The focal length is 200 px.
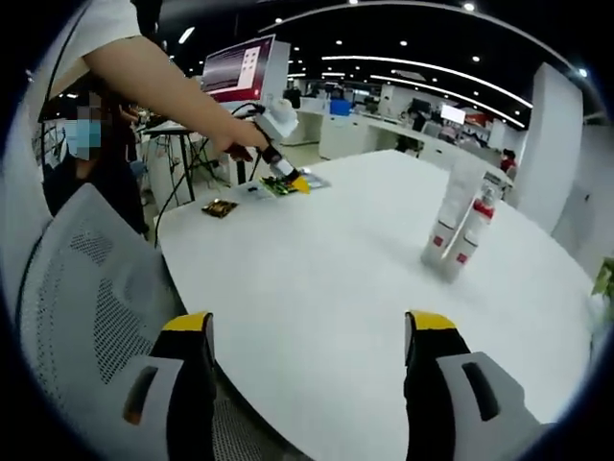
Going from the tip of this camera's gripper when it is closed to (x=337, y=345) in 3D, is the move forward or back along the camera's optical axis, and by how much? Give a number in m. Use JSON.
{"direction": "forward", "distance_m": 0.062}

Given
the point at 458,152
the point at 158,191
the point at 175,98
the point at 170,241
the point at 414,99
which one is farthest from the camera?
the point at 414,99

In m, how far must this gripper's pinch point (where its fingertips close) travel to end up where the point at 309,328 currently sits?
0.10

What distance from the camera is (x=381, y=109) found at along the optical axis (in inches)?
198.34

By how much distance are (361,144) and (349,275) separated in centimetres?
263.8

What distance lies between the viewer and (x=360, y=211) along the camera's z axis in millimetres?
420

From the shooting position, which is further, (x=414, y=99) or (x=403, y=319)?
(x=414, y=99)

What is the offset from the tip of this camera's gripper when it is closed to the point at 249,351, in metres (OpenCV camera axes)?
(-0.072, 0.074, 0.047)

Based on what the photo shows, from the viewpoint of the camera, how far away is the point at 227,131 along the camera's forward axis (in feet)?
1.00

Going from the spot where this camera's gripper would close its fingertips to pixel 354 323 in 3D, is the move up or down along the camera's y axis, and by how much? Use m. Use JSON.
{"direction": "down", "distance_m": 0.057}

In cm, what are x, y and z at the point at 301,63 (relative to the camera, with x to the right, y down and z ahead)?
(-20.1, -458.7, 436.6)

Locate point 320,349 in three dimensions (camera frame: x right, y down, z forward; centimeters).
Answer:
(1.3, 12.9, 18.6)

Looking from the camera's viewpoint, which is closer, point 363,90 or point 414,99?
point 414,99

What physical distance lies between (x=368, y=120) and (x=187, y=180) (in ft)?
8.37

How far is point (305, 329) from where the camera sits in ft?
0.67

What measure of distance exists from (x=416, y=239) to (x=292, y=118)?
332 millimetres

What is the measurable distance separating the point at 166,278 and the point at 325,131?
3016 mm

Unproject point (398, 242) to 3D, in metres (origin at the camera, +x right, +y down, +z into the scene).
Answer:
(0.163, 0.029, 0.344)

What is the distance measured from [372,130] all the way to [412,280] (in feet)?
8.99

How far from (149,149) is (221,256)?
1.70m

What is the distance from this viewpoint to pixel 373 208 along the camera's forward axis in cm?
43.6

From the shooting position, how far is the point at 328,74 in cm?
485.3

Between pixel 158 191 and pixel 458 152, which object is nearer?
pixel 158 191

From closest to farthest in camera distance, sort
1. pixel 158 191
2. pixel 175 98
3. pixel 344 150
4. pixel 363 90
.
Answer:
pixel 175 98 < pixel 158 191 < pixel 344 150 < pixel 363 90

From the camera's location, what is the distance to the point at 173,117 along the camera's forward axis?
24.4 centimetres

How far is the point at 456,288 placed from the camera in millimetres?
255

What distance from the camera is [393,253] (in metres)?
0.32
